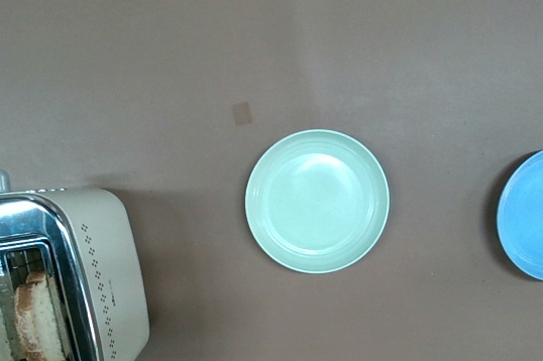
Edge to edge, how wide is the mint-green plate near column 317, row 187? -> 0.200 m
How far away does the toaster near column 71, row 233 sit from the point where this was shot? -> 0.389 m
